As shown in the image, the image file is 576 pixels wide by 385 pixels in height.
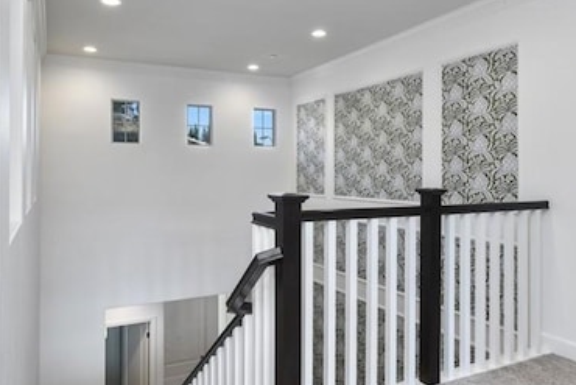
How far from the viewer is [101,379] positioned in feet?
17.8

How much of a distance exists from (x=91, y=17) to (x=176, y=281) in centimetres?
329

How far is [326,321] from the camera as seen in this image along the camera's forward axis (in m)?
2.39

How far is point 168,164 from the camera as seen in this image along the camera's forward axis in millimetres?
5995

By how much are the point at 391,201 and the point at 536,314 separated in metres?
1.85

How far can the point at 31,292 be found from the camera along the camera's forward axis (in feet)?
11.5

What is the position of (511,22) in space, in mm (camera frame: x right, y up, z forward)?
(1651, 1256, 3557)

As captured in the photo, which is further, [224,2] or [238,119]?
[238,119]

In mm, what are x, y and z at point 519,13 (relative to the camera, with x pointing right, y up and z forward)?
(1680, 1303, 3500)

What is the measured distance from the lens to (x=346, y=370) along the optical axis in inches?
95.2

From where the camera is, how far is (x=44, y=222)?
206 inches

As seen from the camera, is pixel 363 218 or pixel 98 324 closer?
pixel 363 218

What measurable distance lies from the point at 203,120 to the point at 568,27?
425cm

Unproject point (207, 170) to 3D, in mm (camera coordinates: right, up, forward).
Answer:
(-1082, 287, 6223)

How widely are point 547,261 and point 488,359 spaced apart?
2.70ft

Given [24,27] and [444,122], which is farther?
[444,122]

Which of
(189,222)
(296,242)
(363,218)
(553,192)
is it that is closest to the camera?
(296,242)

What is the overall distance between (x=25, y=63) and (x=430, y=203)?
2351mm

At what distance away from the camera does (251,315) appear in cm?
217

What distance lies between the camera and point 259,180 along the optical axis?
21.5 ft

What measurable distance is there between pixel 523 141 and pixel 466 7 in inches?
47.9

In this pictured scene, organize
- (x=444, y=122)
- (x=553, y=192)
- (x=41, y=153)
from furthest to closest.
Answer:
(x=41, y=153), (x=444, y=122), (x=553, y=192)

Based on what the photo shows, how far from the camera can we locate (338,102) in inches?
221
